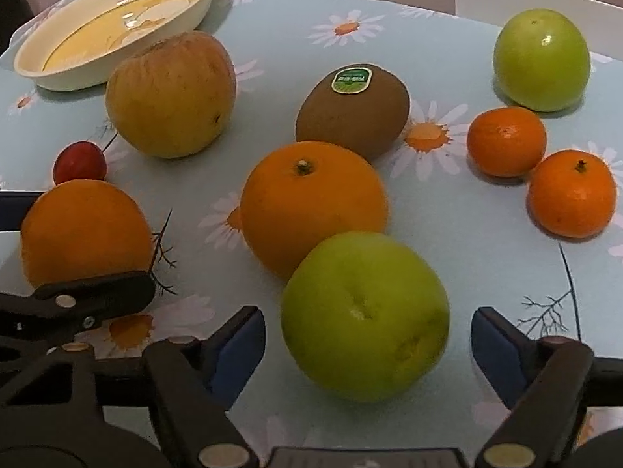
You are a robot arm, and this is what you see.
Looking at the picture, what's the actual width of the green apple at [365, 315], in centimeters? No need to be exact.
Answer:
5 centimeters.
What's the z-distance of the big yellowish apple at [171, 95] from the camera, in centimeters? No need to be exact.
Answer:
22 centimeters.
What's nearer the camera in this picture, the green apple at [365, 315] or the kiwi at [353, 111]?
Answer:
The green apple.
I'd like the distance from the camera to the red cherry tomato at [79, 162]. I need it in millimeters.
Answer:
235 millimeters.
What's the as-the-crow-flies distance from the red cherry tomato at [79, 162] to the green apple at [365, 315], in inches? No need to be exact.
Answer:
8 inches.
